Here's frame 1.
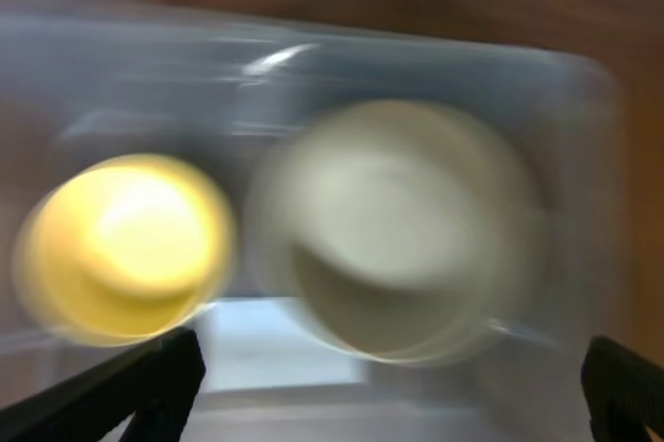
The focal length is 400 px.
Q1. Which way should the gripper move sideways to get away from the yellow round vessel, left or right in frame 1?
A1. Right

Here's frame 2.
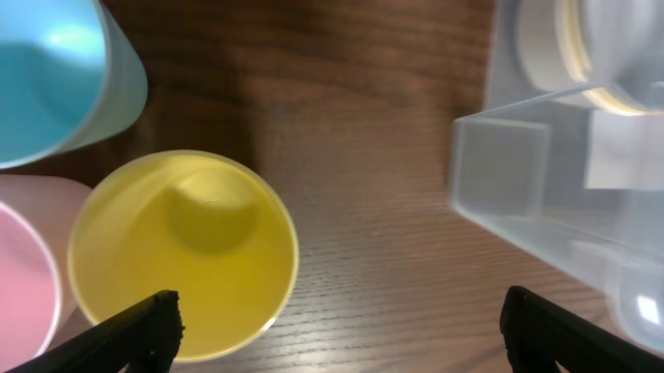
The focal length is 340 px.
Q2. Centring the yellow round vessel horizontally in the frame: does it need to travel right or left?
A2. Right

